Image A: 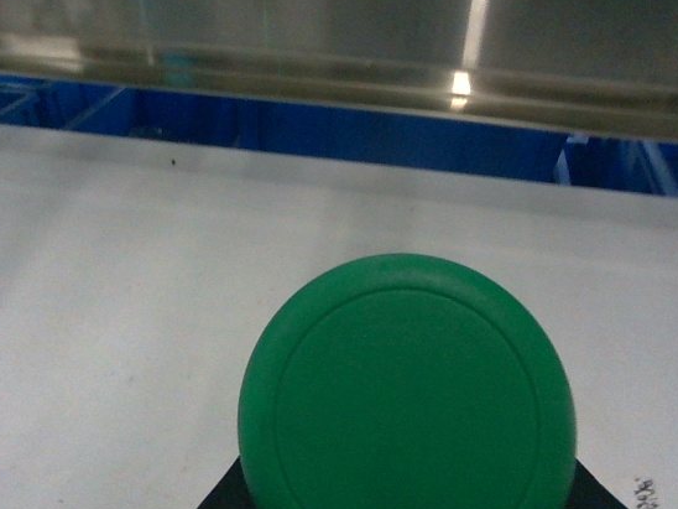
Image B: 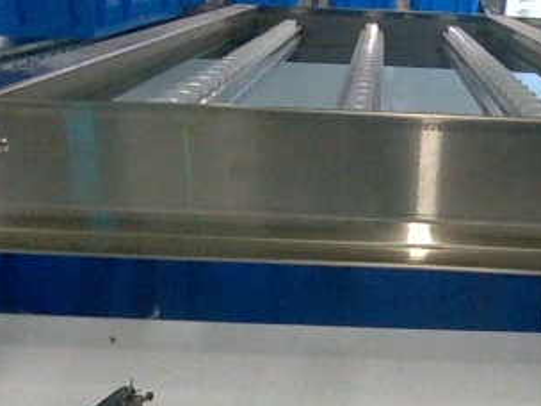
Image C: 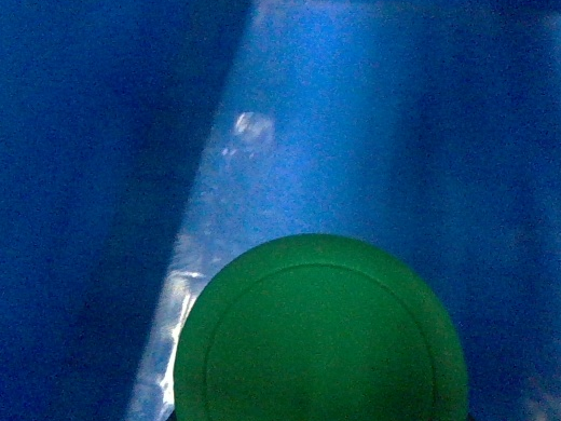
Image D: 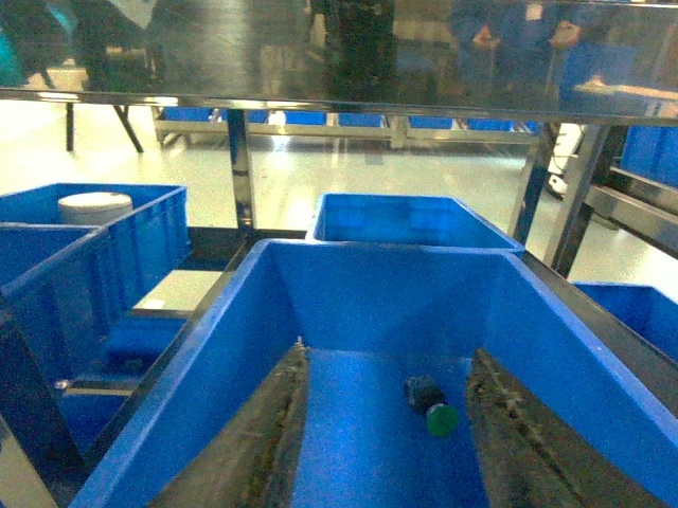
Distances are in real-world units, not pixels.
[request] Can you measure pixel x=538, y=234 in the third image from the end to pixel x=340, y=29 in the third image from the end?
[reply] Approx. 0.992 m.
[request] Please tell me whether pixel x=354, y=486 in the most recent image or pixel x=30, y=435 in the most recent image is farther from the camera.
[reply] Pixel x=354, y=486 in the most recent image.
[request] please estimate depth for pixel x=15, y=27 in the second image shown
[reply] Approx. 0.987 m.
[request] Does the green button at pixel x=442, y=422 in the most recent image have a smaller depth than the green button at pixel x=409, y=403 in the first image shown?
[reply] No.
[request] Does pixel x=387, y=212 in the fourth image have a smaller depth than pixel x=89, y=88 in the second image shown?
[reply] No.
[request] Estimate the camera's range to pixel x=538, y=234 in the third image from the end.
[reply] Approx. 0.430 m.
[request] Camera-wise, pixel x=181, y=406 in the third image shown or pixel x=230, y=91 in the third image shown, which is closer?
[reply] Pixel x=181, y=406 in the third image shown.
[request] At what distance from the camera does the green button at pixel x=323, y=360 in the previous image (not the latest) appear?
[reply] Approx. 0.065 m.
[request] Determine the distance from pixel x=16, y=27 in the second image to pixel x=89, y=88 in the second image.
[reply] Approx. 0.450 m.
